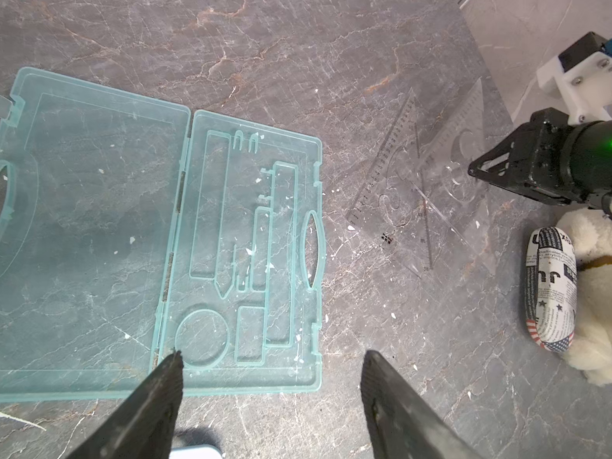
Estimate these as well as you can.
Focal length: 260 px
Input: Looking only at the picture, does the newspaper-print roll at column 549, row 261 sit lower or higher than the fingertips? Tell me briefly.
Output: The newspaper-print roll at column 549, row 261 is higher in the picture.
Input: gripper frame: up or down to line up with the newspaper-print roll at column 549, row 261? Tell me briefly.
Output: Shift down.
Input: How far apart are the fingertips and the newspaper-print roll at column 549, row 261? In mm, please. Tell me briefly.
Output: Looks like 448 mm.
